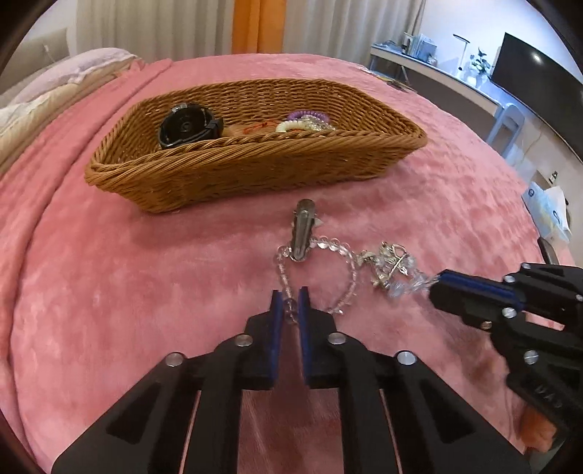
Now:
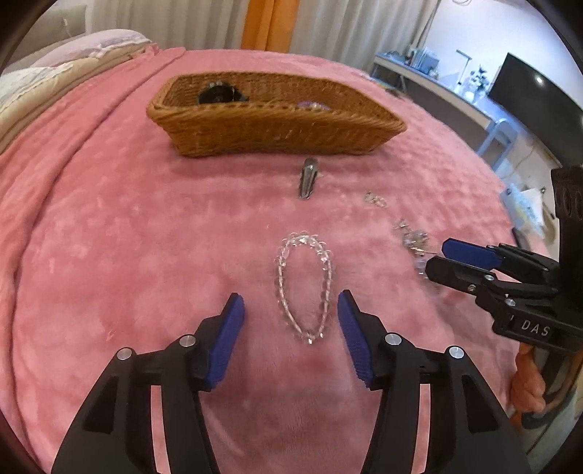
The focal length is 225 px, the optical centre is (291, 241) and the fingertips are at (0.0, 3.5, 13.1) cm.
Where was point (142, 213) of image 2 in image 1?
[103, 304]
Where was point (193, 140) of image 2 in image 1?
[149, 198]
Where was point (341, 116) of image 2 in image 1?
[337, 141]
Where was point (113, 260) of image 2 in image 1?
[82, 369]
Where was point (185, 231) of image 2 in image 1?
[149, 333]
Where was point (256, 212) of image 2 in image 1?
[234, 296]
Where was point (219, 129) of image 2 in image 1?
[175, 181]
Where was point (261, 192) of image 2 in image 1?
[239, 264]
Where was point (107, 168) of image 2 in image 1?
[69, 233]
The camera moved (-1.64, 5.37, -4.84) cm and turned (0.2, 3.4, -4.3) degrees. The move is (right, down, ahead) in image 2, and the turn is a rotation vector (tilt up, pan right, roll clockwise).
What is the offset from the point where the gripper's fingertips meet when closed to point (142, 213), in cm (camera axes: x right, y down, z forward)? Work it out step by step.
Match in image 1: (103, 304)
Lens distortion: too large to triangulate
Depth by eye ≈ 14.5 cm
Right of the camera ≈ -11.5 cm
Down from the camera ≈ -2.2 cm
Offset = (right, down, depth) − fingertips = (-11.5, -2.2, 14.5) − (0.0, 3.5, 13.1) = (-11.5, -5.7, 1.4) cm
Between the fingers? no
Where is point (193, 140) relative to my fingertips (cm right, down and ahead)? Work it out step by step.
Match in image 1: (149, 198)
Lens distortion: too large to triangulate
Depth by eye ≈ 17.6 cm
Right of the camera ≈ -8.9 cm
Down from the camera ≈ -9.2 cm
Offset = (right, down, depth) − fingertips = (-8.9, -9.2, 17.6) − (0.0, 3.5, 13.1) = (-8.9, -12.7, 4.5) cm
Between the fingers? no
